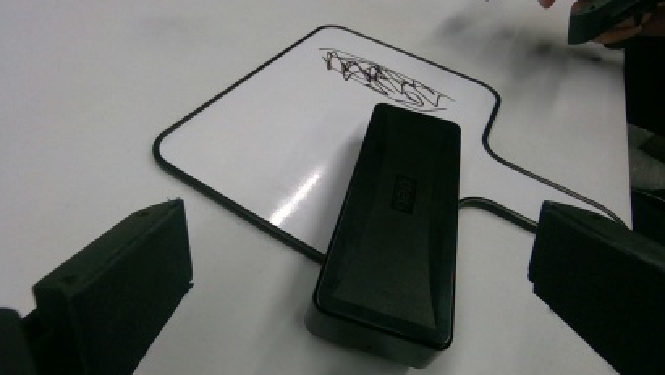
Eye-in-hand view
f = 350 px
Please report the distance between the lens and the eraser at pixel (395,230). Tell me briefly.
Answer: Roughly 14.0 centimeters.
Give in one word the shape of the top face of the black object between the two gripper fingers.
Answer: Rectangular
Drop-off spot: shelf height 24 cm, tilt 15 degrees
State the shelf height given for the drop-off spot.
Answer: 24 cm
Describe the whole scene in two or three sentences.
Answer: A black, block-like eraser rests partly on a small whiteboard with a dark border, which lies on a pale tabletop. Dark scribbles are drawn near the board's far edge. Two dark gripper fingers reach in from the lower left and right, and part of a hand with a dark object is visible at the top right.
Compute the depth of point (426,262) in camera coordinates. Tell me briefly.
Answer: Maybe 13.2 centimeters.
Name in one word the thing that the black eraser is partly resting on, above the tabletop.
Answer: Whiteboard
